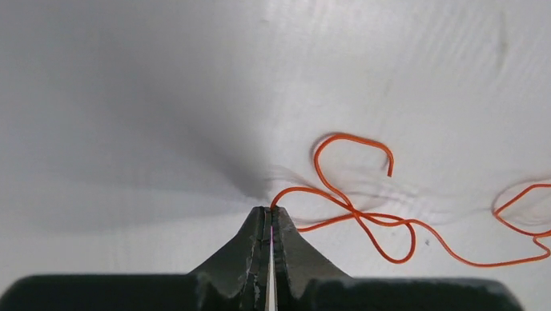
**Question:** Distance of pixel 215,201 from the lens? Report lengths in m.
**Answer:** 0.149 m

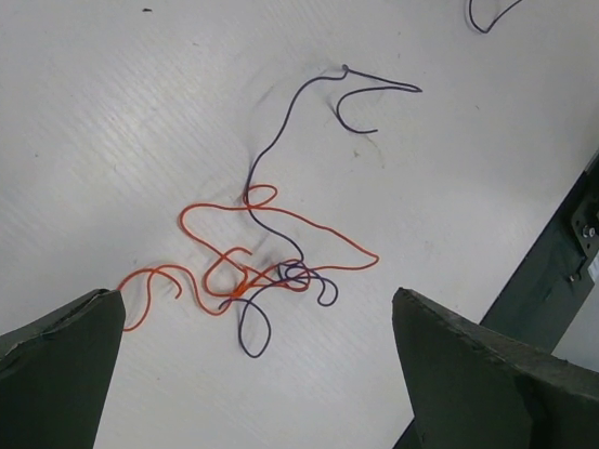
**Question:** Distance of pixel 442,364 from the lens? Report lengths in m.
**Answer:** 0.110 m

